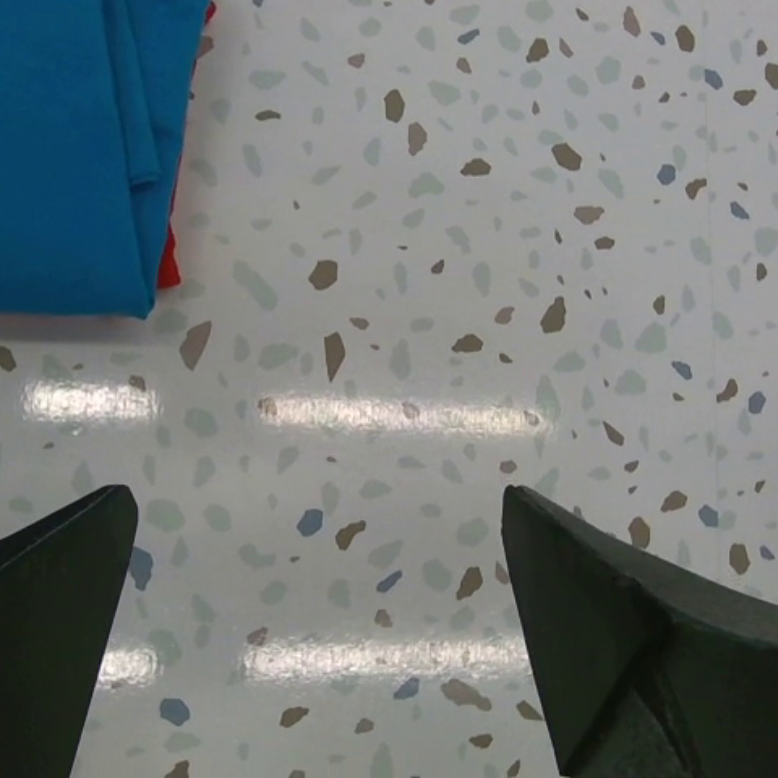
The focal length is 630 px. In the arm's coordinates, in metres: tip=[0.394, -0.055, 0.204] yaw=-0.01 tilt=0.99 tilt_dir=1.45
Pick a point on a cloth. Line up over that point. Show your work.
Cloth: at (4, 141)
Spot straight below the gripper: (266, 489)
Error right in the image ≈ -0.114 m
Error up in the image ≈ 0.140 m
Image right, in the arm's axes = (cos(yaw), sin(yaw)) = (cos(-0.01), sin(-0.01)) = (1.000, -0.010)
Image up, in the arm's axes = (-sin(yaw), cos(yaw)) = (0.010, 1.000)
Move = error right × image right + error up × image up = -0.114 × (1.000, -0.010) + 0.140 × (0.010, 1.000) = (-0.113, 0.141) m
New position = tip + move = (0.394, -0.055) + (-0.113, 0.141) = (0.281, 0.086) m
Distance to move = √((-0.113)² + 0.141²) = 0.181 m
Lined up to begin with (within 0.02 m)? 0.181 ≥ 0.02, so no
